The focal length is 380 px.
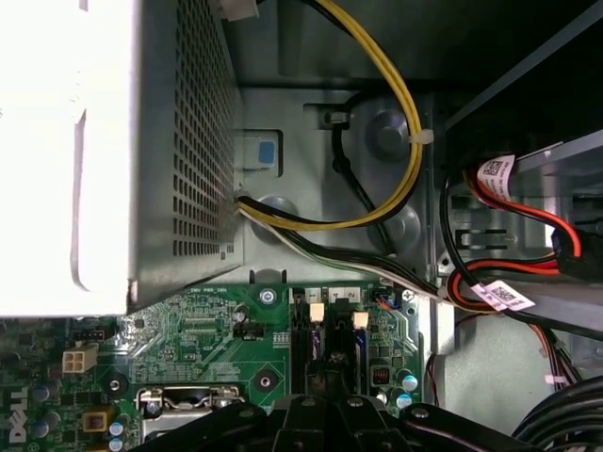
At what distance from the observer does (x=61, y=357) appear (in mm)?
184

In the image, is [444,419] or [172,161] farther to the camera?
[444,419]

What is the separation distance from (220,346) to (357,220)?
9.6 centimetres

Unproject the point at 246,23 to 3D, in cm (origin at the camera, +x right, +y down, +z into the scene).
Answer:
(-2.1, -8.3, 14.7)

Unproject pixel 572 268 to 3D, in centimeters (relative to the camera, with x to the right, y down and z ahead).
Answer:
(9.1, 1.3, 12.3)

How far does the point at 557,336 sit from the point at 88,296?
193 millimetres

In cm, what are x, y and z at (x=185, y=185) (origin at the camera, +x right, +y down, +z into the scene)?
(-2.4, -1.0, 7.9)

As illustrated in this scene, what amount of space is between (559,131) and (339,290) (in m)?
0.117

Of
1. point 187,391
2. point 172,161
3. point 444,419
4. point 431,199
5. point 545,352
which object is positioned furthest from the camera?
point 431,199

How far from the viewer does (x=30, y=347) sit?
0.604ft

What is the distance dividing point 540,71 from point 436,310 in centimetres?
12.2

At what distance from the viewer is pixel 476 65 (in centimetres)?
17.7

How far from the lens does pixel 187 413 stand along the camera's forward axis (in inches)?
7.17

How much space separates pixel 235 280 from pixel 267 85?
0.357 ft

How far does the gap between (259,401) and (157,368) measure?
54 millimetres

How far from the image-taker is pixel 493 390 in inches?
8.34

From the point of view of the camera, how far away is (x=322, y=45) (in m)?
0.164

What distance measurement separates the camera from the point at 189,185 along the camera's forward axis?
0.084 m

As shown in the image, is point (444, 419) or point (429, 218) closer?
point (444, 419)

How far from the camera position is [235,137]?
16.9 centimetres

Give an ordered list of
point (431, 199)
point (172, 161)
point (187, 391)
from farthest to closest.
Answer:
point (431, 199) > point (187, 391) > point (172, 161)

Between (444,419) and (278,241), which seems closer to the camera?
(444,419)

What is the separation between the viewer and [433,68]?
0.595ft
